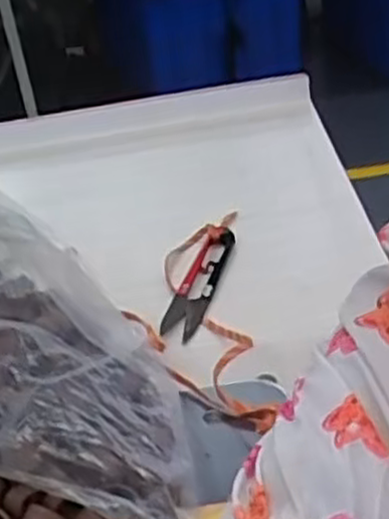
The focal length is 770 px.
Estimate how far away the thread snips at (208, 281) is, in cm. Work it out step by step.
Edge pixels: (233, 215), (182, 343)
Physical size ≈ 8.6 cm
Size in pixels = √((233 − 182)² + (343 − 215)²) = 138 px
Depth = focal length × physical size / size in pixels = 770 × 8.6 / 138 = 48.0 cm
